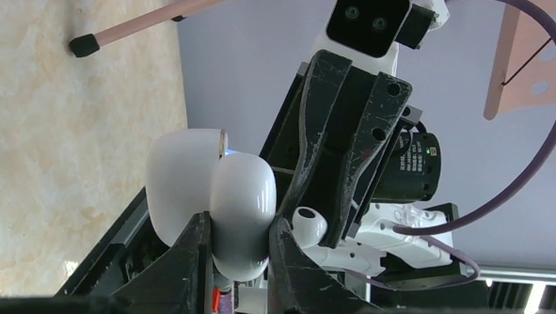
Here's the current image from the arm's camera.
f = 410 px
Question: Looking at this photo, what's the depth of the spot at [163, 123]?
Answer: That's 66.2 cm.

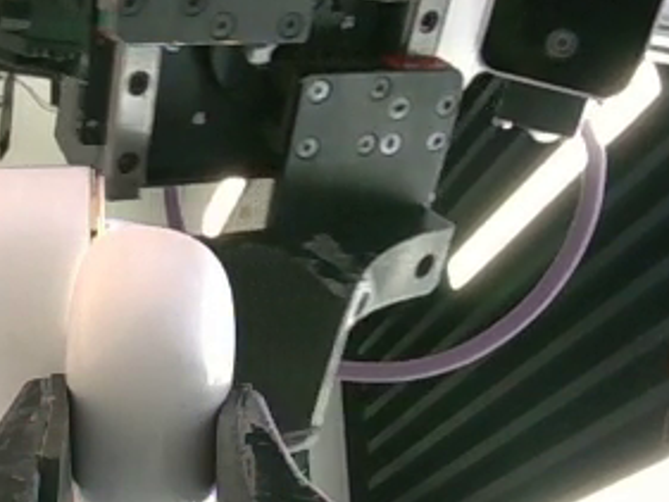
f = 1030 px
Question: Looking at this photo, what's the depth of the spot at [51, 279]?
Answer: That's 13.7 cm.

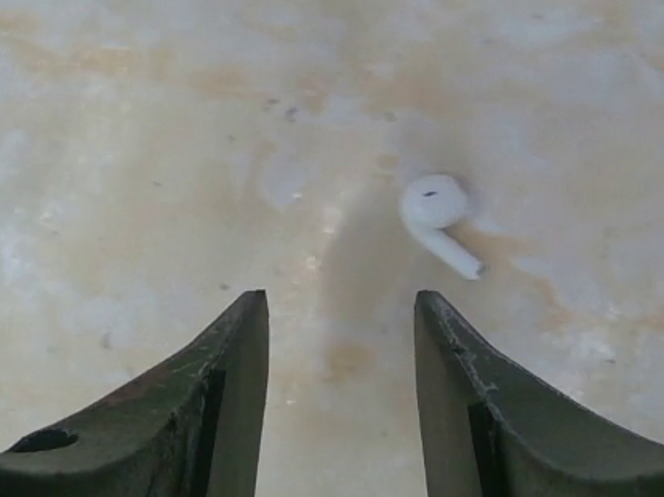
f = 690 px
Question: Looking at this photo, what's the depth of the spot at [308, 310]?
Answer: That's 20.4 cm.

